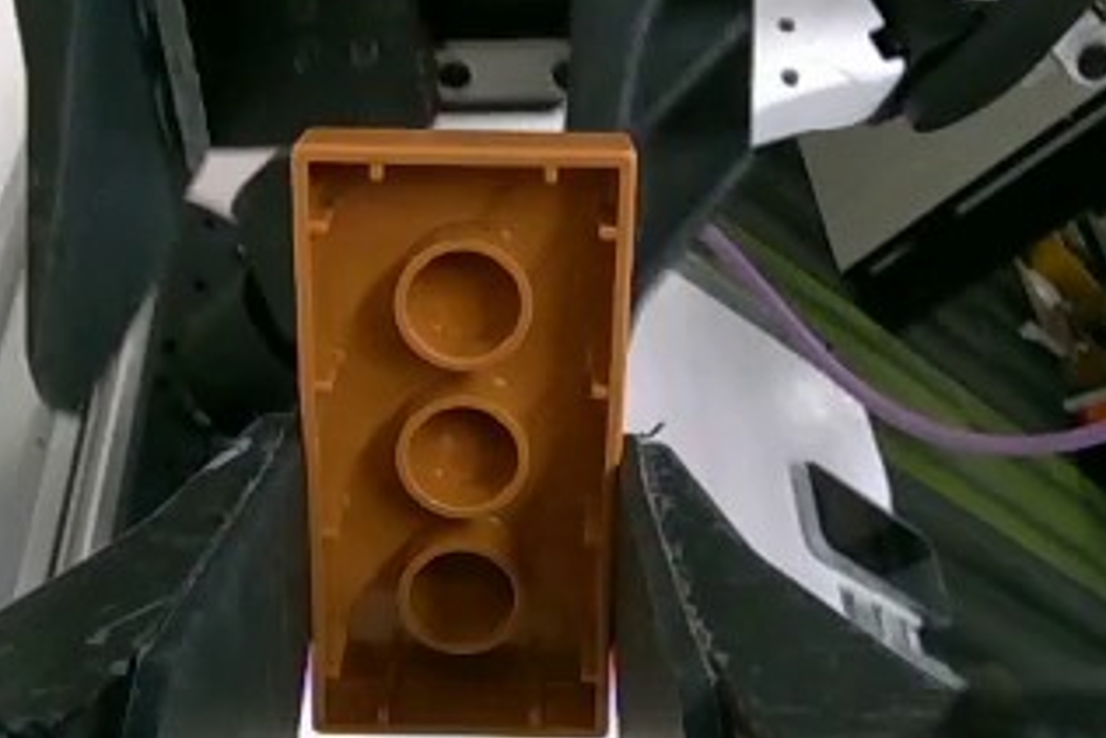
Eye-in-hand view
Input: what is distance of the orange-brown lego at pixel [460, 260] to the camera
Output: ~0.132 m
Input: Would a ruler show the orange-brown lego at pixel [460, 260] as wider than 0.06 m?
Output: no
